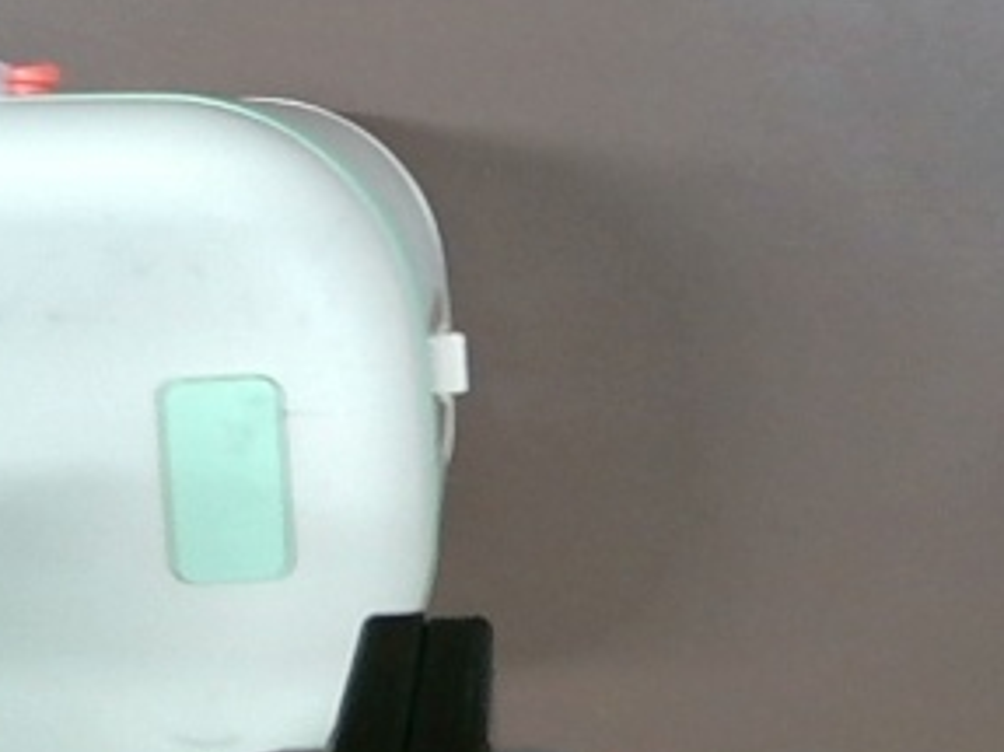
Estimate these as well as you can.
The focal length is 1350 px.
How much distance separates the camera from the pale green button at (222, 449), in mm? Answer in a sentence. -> The depth of the pale green button at (222, 449) is 285 mm.
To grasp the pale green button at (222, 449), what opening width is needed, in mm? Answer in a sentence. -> Edge to edge, the pale green button at (222, 449) spans 25 mm.
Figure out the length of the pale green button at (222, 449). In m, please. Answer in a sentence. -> Lengthwise, the pale green button at (222, 449) comes in at around 0.045 m.
